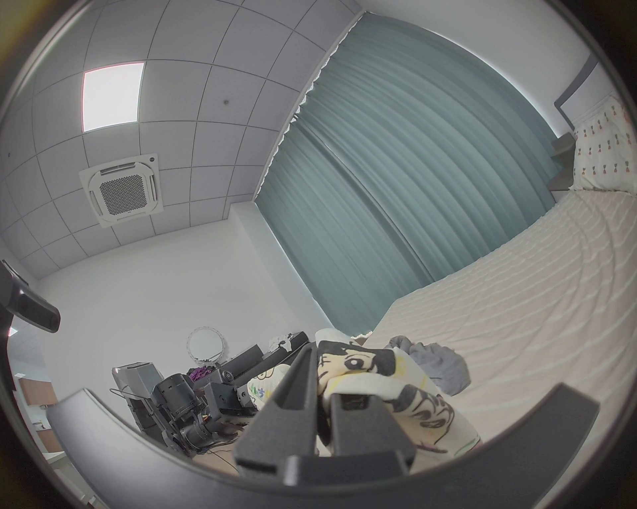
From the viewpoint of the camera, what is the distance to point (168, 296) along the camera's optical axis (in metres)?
1.836

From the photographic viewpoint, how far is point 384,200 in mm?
1537

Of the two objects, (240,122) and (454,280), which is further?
(240,122)

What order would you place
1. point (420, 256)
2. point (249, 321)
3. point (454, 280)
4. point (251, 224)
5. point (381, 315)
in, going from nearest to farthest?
point (454, 280) → point (420, 256) → point (381, 315) → point (249, 321) → point (251, 224)

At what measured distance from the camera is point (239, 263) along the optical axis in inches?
104.49

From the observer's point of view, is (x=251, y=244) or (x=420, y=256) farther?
(x=251, y=244)

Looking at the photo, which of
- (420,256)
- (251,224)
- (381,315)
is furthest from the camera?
(251,224)

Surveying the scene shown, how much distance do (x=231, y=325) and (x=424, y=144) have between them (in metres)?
2.988

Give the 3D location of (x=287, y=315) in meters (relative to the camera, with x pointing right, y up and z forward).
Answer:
(-0.455, -0.910, 2.440)

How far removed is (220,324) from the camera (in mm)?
2051

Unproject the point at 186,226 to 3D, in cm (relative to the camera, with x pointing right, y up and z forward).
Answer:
(-219.8, 47.2, 240.7)

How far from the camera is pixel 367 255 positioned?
6.007 ft

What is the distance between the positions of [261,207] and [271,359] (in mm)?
2402

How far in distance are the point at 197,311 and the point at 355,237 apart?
89.09 inches

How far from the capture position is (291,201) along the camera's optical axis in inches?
93.36

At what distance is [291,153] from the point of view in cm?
210.2

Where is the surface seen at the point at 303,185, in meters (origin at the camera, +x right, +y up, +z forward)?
(-0.192, 0.892, 2.135)

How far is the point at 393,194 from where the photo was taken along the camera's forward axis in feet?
4.772

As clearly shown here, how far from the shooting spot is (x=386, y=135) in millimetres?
1309

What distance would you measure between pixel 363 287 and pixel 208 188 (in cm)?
252.1

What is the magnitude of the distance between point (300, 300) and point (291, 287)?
23.1 cm

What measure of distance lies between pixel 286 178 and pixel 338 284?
1641mm

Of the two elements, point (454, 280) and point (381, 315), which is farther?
point (381, 315)
